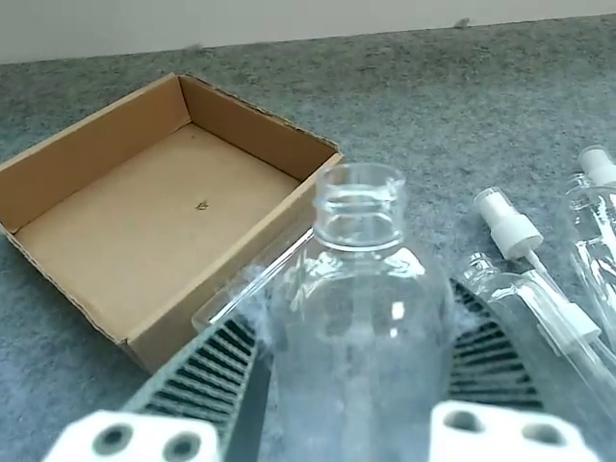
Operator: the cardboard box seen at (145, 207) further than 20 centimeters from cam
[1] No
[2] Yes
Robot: 2
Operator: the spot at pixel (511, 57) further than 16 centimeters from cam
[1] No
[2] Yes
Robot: 2
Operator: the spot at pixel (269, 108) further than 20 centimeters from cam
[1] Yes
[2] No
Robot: 1
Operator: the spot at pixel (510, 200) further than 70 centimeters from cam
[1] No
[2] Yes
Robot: 1
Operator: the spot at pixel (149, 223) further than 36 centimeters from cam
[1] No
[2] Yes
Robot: 1
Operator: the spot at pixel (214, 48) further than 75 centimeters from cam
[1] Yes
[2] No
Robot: 2
